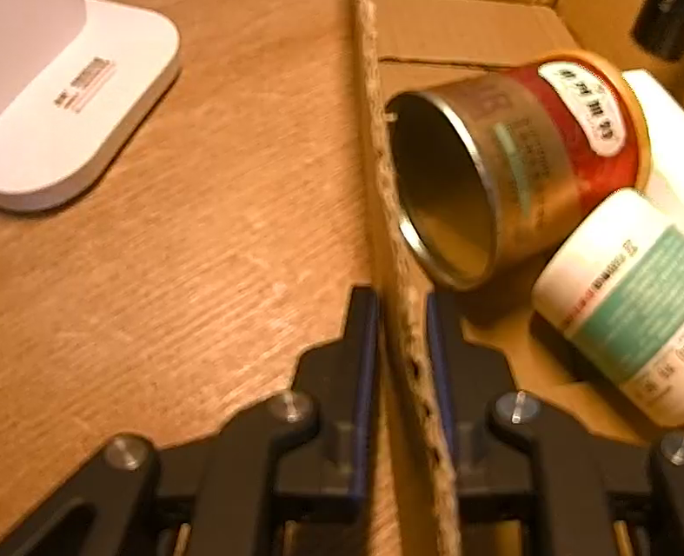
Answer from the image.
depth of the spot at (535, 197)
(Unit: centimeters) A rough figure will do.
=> Roughly 12 cm from the viewpoint.
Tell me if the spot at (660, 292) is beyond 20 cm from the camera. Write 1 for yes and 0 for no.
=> 0
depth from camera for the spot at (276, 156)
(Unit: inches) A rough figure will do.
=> Around 7 in.
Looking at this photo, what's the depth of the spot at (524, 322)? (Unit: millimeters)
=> 151 mm from the camera.
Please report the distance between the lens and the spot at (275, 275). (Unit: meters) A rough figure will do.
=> 0.16 m, roughly.
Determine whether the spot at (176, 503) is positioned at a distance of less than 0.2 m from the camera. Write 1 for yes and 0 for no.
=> 1
